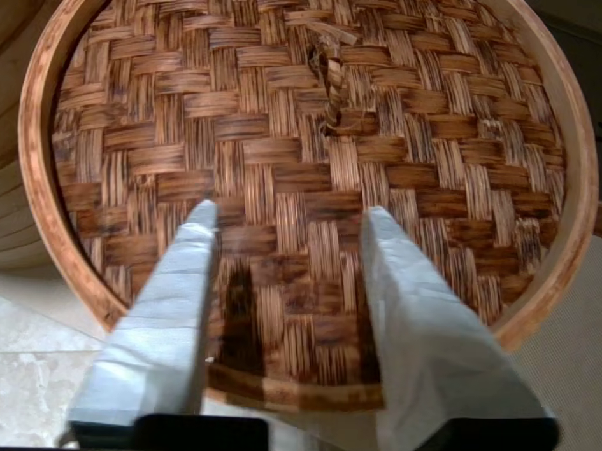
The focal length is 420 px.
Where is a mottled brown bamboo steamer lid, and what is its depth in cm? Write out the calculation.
Position in the image: (186, 109)
Opposite edges: (31, 205), (595, 205)
Size in pixels = 595 - 31 = 564 px
Actual size ≈ 25.0 cm
Depth = focal length * actual size / size in pixels = 420 * 25.0 / 564 = 18.6 cm
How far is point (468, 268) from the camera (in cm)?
18.2
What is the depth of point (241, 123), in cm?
18.9
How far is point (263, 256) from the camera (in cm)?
17.4
